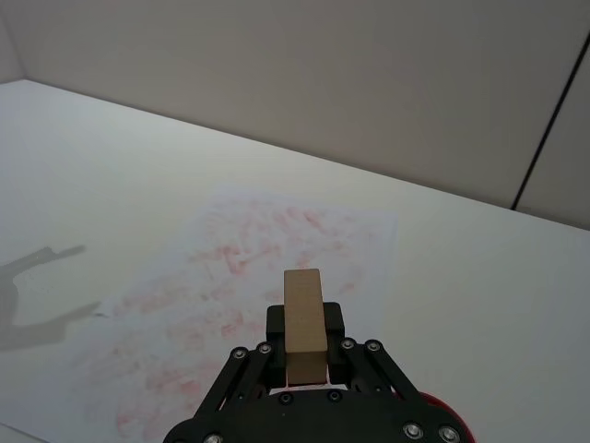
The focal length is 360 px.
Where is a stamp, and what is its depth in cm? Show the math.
Position in the image: (305, 318)
Edge pixels: (283, 328), (325, 326)
Span in pixels = sqrt((325 - 283)^2 + (328 - 326)^2) = 42 px
Actual span ≈ 1.7 cm
Depth = focal length * actual span / span in pixels = 360 * 1.7 / 42 = 14.6 cm
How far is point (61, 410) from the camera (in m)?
0.21
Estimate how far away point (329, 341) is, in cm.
14.8
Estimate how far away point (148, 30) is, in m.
0.51
